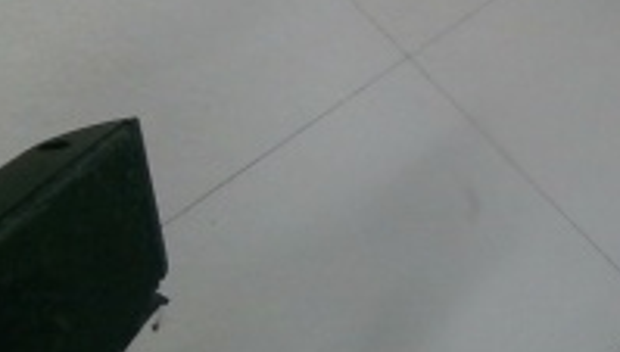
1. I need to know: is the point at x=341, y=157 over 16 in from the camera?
no
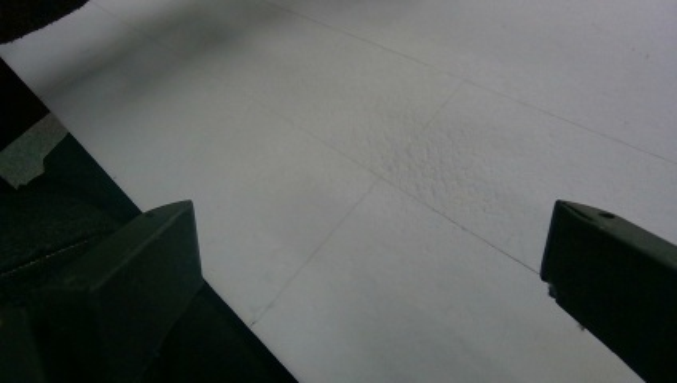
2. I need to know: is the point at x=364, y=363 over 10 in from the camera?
no
